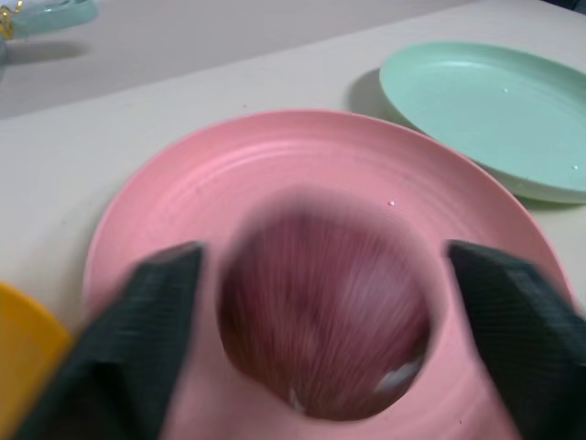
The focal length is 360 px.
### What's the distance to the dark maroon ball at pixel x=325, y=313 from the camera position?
0.083 m

